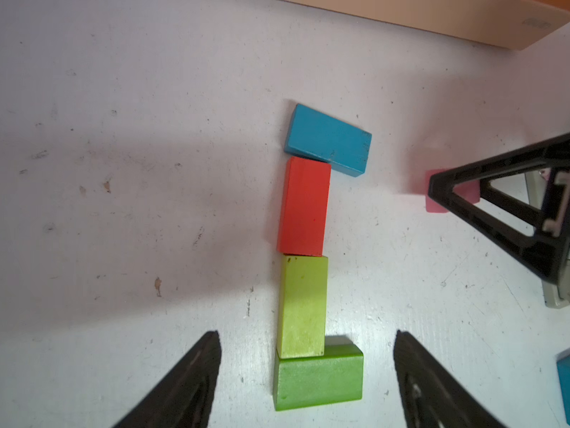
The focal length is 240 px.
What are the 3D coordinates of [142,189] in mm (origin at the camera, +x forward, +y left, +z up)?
(151, 84, 14)

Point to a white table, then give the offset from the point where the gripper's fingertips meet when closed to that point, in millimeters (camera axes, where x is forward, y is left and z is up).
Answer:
(110, 186), offset (52, 109, 64)

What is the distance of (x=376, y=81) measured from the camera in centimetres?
18.4

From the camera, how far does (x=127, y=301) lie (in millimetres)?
147

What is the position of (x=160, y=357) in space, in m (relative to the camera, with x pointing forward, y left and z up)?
(0.149, 0.073, -0.079)

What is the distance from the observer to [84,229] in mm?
144

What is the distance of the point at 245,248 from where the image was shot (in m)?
0.161

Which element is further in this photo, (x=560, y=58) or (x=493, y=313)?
(x=560, y=58)

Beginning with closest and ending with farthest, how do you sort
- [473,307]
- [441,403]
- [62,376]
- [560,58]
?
[441,403]
[62,376]
[473,307]
[560,58]

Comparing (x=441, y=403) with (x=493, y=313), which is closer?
(x=441, y=403)

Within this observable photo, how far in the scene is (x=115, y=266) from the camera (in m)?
0.147

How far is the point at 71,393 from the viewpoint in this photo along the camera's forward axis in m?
0.141

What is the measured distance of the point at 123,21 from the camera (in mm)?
152

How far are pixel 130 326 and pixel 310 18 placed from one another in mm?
227

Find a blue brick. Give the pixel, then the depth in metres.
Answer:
(327, 140), 0.161 metres

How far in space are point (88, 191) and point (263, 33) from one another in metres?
0.146

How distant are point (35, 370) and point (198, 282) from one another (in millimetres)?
87

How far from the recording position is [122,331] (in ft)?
0.479

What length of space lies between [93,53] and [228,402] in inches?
8.42
